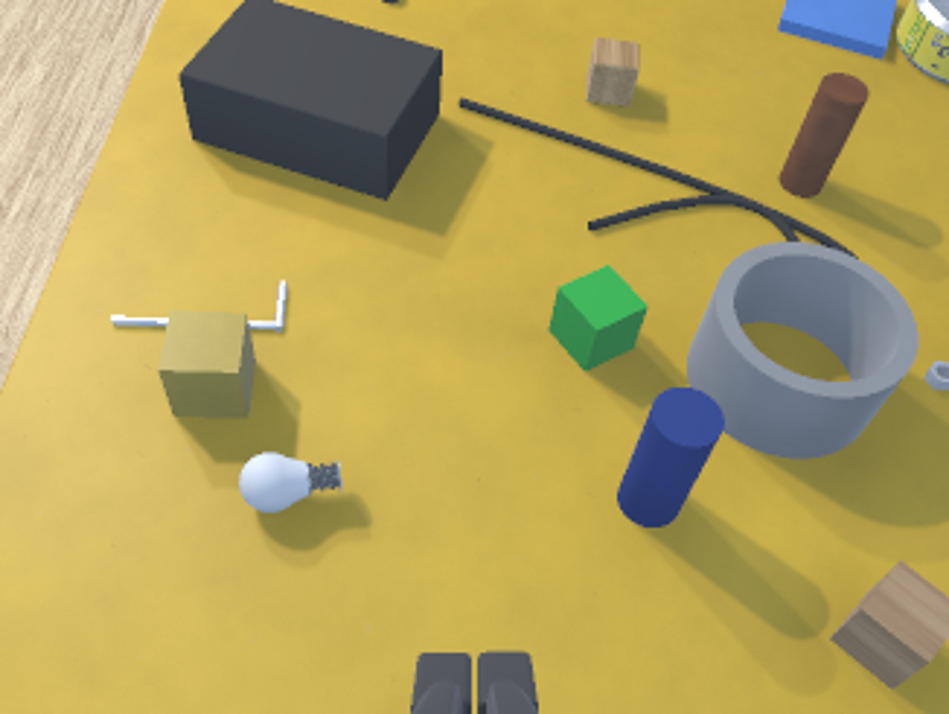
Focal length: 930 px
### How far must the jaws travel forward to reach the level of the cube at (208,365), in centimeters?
Around 25.4 cm to go.

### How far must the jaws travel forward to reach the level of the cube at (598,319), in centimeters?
Around 29.4 cm to go.

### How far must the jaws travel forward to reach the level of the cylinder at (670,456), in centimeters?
Around 21.2 cm to go.

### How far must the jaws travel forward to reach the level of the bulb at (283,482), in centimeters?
Around 22.9 cm to go.

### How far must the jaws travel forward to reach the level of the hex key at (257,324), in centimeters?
Around 31.2 cm to go.

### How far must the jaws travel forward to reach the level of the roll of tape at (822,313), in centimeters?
Around 32.8 cm to go.

